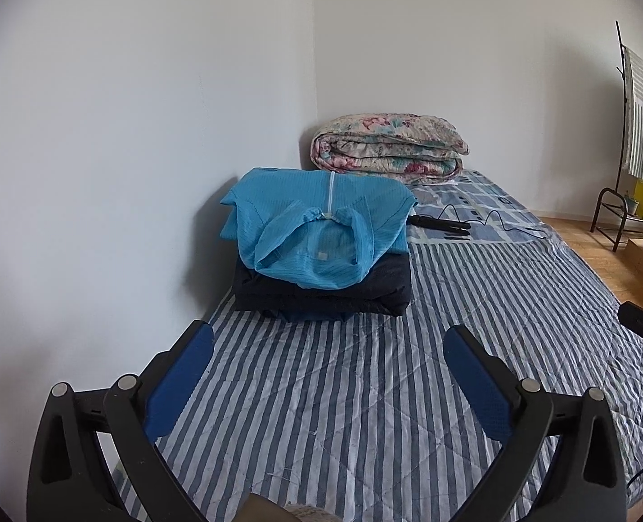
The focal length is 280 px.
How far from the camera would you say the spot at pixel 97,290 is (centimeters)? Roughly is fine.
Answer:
30 cm.
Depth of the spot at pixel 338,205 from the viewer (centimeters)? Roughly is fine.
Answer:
52 cm.
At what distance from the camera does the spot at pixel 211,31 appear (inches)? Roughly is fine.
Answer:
17 in.
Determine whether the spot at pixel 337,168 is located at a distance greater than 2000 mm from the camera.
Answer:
No.
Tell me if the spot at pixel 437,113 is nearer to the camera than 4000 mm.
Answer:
Yes.
